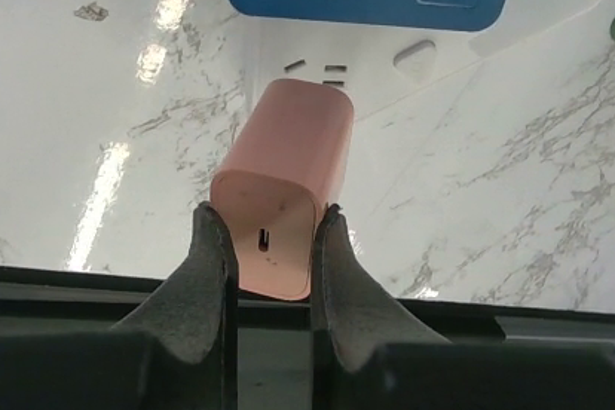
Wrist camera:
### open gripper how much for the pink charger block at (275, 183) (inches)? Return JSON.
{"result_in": 1.1}

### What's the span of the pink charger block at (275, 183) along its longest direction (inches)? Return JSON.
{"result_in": 2.2}

